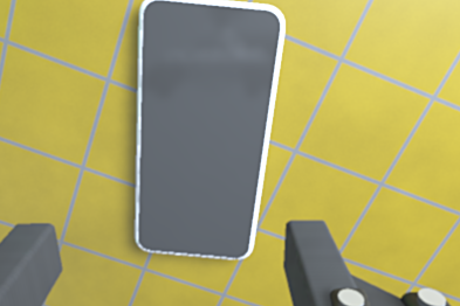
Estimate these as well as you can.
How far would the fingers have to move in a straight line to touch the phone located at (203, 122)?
0.106 m.
